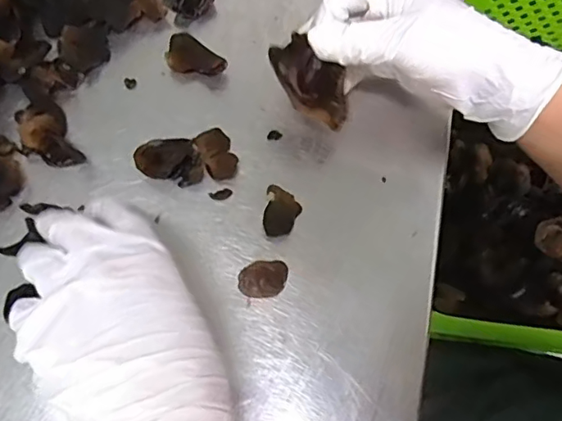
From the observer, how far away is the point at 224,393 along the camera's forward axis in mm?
234

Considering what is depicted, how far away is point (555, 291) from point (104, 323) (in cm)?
44.3

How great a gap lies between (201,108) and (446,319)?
0.822 ft

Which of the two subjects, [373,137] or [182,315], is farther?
[373,137]

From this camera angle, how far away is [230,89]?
40.3 cm

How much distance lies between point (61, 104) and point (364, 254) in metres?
0.245

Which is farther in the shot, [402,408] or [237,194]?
[237,194]

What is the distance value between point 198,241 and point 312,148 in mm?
103

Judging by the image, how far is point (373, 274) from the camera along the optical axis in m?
0.365

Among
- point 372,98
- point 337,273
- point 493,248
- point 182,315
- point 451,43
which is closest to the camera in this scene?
point 182,315

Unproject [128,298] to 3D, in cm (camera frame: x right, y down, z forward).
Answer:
(-6.8, 3.9, 24.4)

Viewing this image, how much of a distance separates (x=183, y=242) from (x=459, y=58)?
0.679 feet

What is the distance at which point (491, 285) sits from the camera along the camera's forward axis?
20.84 inches

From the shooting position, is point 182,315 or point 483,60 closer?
point 182,315

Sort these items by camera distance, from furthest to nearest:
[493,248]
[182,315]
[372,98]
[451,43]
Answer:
[493,248] → [372,98] → [451,43] → [182,315]

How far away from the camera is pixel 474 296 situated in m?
0.536

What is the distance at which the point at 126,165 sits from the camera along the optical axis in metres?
0.380

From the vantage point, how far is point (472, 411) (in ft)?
1.219

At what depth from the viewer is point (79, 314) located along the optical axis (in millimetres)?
239

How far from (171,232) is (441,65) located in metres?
0.200

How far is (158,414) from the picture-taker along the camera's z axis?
211 millimetres

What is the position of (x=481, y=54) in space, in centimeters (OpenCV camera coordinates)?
(11.8, -9.2, 32.1)

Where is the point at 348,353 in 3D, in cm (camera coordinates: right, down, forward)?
(4.3, 9.1, 34.8)
